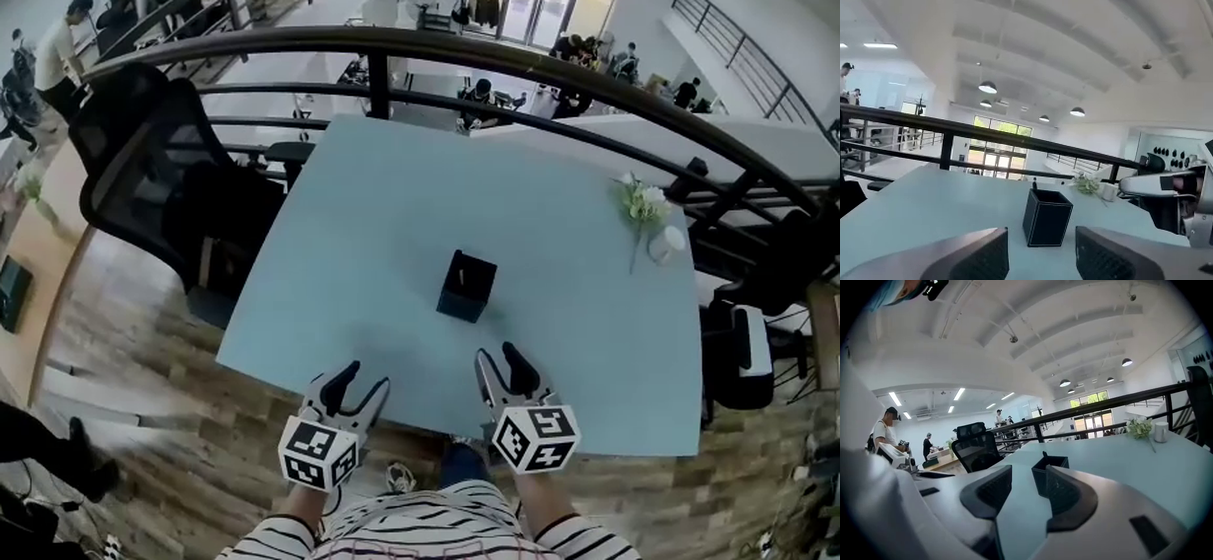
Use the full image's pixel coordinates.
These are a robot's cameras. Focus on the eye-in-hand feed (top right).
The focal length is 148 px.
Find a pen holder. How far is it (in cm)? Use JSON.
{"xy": [1047, 218], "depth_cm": 32.6}
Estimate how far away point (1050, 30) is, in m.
3.19
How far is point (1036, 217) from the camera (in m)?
0.32
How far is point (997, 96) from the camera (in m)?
6.47
